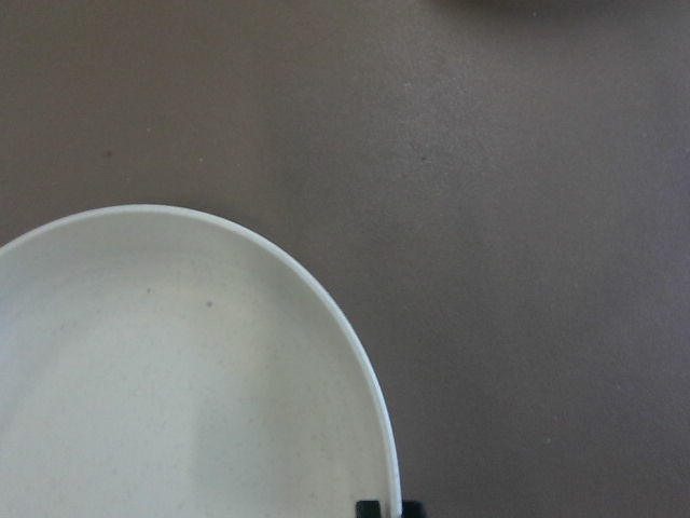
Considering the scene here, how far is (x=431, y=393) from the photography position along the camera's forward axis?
0.180m

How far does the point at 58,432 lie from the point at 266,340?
90 mm

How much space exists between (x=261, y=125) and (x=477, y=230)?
0.340ft

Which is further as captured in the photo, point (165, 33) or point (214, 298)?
point (165, 33)

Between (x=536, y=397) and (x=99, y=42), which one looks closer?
(x=536, y=397)

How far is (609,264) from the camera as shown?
18.1 cm

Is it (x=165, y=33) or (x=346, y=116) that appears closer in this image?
(x=346, y=116)

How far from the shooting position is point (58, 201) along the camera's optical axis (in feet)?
0.747

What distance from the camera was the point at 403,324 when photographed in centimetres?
18.8

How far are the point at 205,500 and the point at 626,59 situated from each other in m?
0.235

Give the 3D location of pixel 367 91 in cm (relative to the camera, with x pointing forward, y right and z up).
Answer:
(21.5, 0.9, 7.2)

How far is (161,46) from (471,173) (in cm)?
16.1

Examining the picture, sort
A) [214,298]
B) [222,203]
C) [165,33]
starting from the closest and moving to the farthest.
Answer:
[214,298], [222,203], [165,33]

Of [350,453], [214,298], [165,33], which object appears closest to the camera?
[350,453]

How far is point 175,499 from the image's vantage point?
0.181 m

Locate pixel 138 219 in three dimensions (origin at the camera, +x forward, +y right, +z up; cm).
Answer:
(18.5, -7.7, 1.4)

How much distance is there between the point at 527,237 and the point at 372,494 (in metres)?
0.108

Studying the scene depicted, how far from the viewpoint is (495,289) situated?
0.608ft

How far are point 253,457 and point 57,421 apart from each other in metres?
0.081

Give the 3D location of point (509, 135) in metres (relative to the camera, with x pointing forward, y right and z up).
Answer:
(0.200, 0.066, 0.049)

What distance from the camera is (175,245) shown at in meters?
0.191

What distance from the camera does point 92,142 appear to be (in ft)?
0.762

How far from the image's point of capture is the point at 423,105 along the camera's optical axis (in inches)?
8.24
